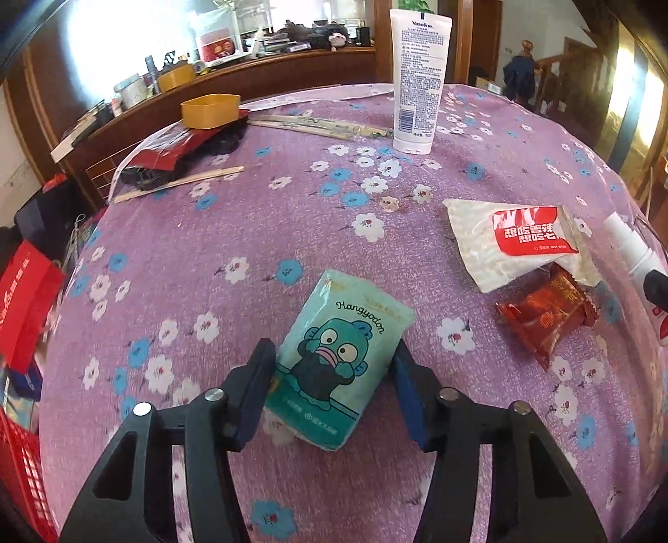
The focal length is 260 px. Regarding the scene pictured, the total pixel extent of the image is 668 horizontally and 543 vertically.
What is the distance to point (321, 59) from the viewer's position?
468 mm

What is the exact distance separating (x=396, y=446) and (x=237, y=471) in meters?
0.078

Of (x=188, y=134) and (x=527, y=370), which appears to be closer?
(x=527, y=370)

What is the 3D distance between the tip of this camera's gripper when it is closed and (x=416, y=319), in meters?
0.048

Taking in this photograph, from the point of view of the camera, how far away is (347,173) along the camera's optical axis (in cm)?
22.1

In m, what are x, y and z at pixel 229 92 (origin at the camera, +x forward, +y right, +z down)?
(0.497, -0.265, -0.479)

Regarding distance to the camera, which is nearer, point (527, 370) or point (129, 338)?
point (527, 370)

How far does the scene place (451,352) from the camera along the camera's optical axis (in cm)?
12.2

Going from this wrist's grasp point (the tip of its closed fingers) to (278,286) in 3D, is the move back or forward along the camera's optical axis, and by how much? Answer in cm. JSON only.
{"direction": "forward", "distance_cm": 2.4}

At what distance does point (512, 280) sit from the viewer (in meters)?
0.130

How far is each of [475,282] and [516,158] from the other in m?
0.251

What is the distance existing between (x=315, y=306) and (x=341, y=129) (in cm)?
25.7

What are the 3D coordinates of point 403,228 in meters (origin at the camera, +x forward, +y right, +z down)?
(0.176, 0.051, -0.036)

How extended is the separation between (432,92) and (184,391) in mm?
309

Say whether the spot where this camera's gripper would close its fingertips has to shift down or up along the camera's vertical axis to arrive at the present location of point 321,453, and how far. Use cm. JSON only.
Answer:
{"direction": "down", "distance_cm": 4.6}

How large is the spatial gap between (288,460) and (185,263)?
15.2cm

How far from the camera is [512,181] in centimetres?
21.4

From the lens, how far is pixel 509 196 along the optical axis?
196 mm

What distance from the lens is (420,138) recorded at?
0.740 ft

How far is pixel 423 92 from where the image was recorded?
0.188 meters

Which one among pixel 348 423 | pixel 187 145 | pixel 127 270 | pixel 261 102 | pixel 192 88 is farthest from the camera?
pixel 192 88

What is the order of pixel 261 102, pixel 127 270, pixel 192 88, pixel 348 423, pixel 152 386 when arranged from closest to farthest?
pixel 348 423
pixel 152 386
pixel 127 270
pixel 261 102
pixel 192 88

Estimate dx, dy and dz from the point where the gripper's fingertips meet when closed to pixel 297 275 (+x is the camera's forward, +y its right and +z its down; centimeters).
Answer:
(2.8, -2.1, -3.6)

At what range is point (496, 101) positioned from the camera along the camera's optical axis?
0.399m

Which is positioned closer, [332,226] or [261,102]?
[332,226]

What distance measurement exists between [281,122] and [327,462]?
38.1 cm

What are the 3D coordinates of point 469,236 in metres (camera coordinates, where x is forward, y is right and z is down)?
(0.145, 0.087, -0.026)
